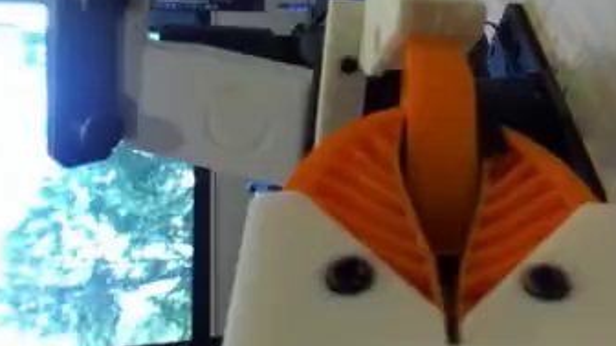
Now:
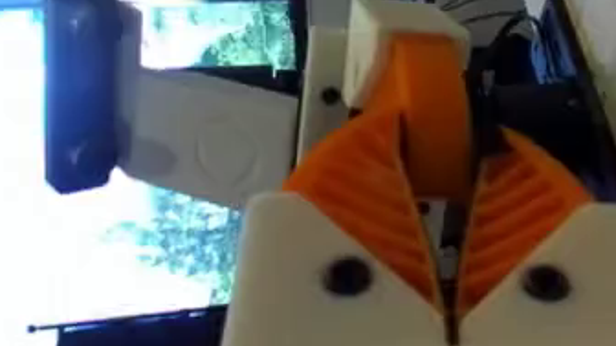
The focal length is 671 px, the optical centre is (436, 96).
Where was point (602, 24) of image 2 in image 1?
[565, 23]
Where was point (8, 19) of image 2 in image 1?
out of view
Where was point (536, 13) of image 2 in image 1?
[495, 19]
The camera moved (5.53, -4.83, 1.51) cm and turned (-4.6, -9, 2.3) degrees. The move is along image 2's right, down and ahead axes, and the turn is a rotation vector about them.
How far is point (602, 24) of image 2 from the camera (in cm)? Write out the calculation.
Same point in image 1: (565, 23)
Lens distortion: small
With the camera's turn undone = (565, 23) rotated by (4.6, 9, -2.3) degrees = (677, -44)
Parallax in x = 677 - 602 = 75 px
Pixels from centre = 677 - 436 = 241 px
Depth = (focal length * move right - pixels from centre * move ahead) / parallax = (671 * 5.53 - 241 * 1.51) / 75 = (3710.63 - 363.91) / 75 = 3346.72 / 75 = 44.6 cm
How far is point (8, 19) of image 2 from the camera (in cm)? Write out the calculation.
Same point in image 1: out of view, so can't triangulate
Depth by eye ≈ 342.1 cm
